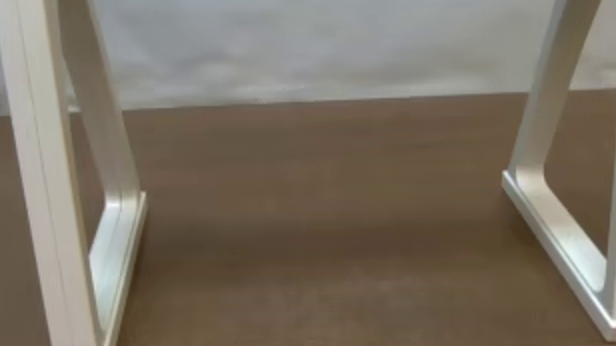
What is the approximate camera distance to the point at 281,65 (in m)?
0.62

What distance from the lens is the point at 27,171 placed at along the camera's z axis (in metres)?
0.30

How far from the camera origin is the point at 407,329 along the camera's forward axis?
0.36 meters

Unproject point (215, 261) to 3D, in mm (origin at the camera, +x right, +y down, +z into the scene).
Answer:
(-59, 56, 421)

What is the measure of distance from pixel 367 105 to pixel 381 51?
0.173ft

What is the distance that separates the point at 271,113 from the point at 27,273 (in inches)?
10.81

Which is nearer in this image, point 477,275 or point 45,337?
point 45,337

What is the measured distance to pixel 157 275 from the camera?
408mm

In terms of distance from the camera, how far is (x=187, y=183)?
0.51m

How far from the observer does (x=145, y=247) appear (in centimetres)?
43.7

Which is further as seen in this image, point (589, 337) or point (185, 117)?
point (185, 117)

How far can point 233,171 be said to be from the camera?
52.3 centimetres

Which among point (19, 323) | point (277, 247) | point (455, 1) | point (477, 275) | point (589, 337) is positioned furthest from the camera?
point (455, 1)

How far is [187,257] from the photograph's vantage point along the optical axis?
424 millimetres

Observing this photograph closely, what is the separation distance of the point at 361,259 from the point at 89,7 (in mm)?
215

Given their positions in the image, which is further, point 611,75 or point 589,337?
point 611,75

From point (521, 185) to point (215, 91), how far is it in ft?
1.00

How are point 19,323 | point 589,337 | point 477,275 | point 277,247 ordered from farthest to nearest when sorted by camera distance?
point 277,247 > point 477,275 > point 19,323 > point 589,337

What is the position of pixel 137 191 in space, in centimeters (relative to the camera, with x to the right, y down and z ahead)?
(-11.6, 1.3, 45.2)

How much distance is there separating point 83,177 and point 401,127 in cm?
27.0

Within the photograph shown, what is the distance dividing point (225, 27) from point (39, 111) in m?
0.33

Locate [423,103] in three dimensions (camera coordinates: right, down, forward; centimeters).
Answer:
(11.1, -6.7, 62.9)

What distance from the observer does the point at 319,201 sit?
0.48m
